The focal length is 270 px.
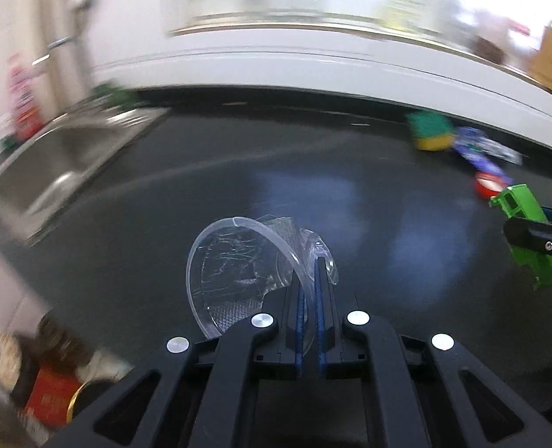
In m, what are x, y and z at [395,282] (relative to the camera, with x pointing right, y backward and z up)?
(0.111, -0.231, -0.057)

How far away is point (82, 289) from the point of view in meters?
0.227

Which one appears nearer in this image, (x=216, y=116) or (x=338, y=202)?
(x=338, y=202)

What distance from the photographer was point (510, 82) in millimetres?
320

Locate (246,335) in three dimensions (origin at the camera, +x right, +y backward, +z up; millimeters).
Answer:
(-9, -76, -34)

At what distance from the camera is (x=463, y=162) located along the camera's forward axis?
1.206 ft

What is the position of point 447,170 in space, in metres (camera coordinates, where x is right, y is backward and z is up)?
(0.265, -0.351, 0.080)

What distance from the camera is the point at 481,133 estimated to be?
14.37 inches

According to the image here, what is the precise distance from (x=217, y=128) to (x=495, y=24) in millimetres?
599

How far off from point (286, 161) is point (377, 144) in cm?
15.9

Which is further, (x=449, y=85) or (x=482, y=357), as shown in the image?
(x=449, y=85)

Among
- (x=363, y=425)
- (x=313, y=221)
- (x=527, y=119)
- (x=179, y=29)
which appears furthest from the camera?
(x=179, y=29)

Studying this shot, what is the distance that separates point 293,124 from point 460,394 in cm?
46.3

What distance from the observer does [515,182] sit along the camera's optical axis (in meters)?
0.328

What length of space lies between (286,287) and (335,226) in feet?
0.633

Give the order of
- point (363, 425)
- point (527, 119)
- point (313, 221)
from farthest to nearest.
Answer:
point (527, 119)
point (313, 221)
point (363, 425)

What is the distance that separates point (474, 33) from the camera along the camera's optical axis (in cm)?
31.5

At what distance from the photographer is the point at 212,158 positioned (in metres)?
0.384

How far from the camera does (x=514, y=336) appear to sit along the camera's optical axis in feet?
0.552

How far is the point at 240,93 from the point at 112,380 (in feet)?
1.753

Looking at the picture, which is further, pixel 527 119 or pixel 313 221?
pixel 527 119

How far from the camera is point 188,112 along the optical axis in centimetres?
51.2
